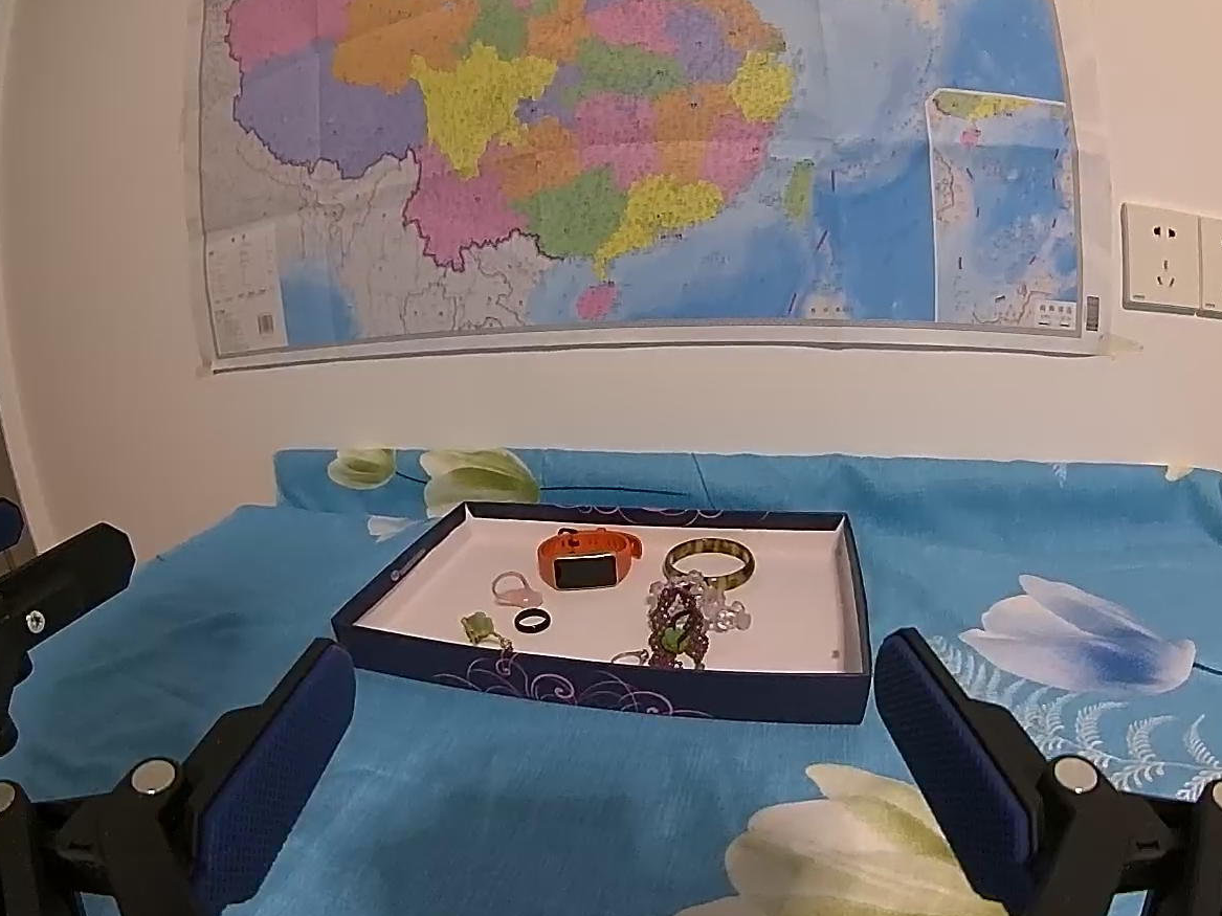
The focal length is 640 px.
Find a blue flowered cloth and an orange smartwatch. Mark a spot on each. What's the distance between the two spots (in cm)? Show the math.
Blue flowered cloth: pixel (500, 899), depth: about 20.2 cm
Orange smartwatch: pixel (581, 559), depth: about 41.9 cm
Offset in the image plane: about 10.6 cm
Depth offset = 41.9 - 20.2 = 21.7 cm
Distance = sqrt(offset in the image plane^2 + depth offset^2) = sqrt(10.6^2 + 21.7^2) = 24.2 cm
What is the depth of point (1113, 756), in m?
0.211
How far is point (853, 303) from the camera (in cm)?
47.0
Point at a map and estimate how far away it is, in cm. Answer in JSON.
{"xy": [673, 39], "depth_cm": 43.4}
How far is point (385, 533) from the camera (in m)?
0.535
